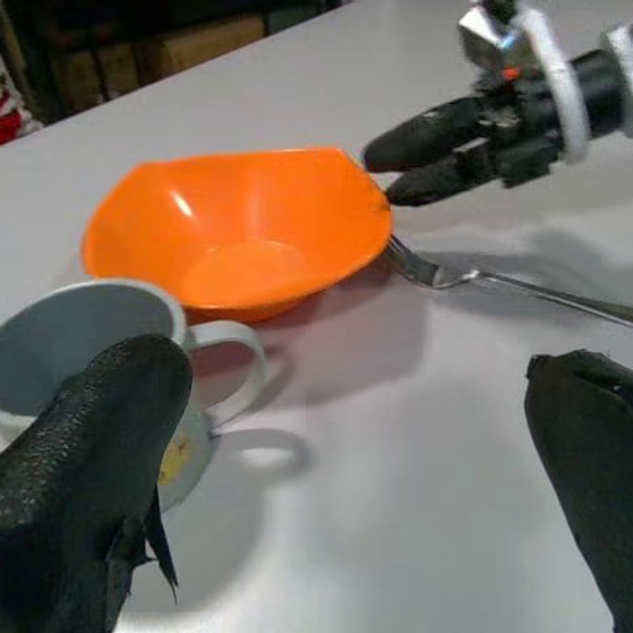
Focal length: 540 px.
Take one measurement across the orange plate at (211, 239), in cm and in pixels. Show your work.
Actual size ≈ 17.7 cm
Edges: (84, 248), (390, 227)
Size in pixels = √((390 - 84)² + (248 - 227)²) = 307 px
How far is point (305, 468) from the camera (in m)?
0.251
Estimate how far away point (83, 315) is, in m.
0.241
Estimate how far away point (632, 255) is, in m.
0.364
